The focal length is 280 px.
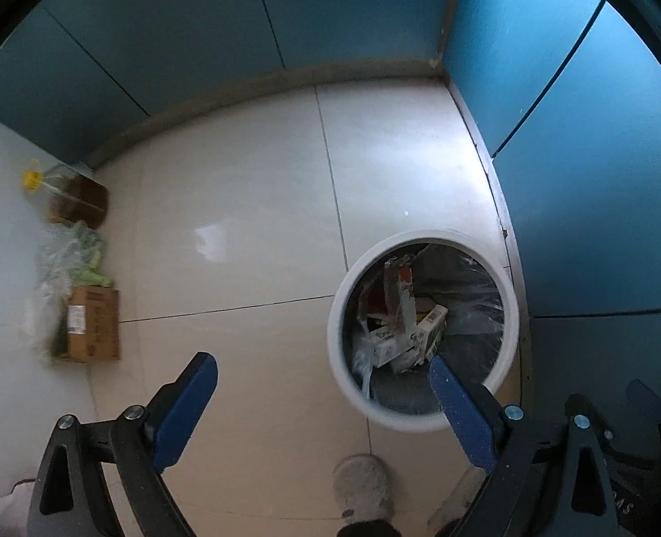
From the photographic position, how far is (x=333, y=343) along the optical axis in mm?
314

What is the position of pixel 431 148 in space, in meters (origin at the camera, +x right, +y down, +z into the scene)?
(0.266, -0.314, 0.632)

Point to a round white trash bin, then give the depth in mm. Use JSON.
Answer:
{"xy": [335, 330], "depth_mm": 317}

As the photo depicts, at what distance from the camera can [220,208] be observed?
640 millimetres

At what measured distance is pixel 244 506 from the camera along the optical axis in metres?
0.50

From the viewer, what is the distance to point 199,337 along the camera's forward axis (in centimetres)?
58.9

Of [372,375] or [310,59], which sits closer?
[372,375]

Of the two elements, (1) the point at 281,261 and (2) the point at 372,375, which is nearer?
(2) the point at 372,375

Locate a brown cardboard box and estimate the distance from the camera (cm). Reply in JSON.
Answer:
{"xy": [95, 323], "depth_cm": 50.9}

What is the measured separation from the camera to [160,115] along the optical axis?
0.61 m

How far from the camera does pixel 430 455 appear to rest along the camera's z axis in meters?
0.51

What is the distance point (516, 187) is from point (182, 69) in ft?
2.64

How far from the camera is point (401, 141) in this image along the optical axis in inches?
25.18

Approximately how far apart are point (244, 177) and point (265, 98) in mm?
281

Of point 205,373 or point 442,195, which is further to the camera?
point 442,195

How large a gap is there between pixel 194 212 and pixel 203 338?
32.6cm

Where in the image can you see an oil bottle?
(72, 197)

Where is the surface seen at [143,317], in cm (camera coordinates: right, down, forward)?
(-50.8, 13.0, 60.7)

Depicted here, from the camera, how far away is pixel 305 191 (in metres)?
0.63

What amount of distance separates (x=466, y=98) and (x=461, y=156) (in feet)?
0.54
